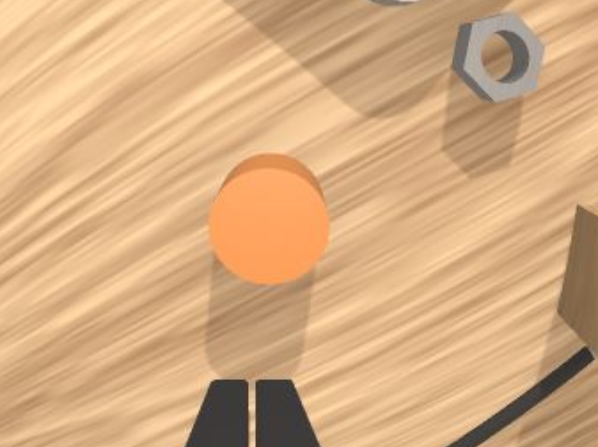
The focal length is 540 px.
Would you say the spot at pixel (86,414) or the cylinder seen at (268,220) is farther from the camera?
spot at pixel (86,414)

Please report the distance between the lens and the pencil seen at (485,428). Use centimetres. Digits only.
20.6

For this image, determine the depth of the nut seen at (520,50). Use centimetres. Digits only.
16.1

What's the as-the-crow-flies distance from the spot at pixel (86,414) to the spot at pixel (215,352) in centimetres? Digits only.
6.6

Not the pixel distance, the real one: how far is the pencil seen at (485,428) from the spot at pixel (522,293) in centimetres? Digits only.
5.9

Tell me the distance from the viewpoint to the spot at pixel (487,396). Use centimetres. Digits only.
20.7

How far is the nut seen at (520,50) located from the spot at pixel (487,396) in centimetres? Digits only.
13.4

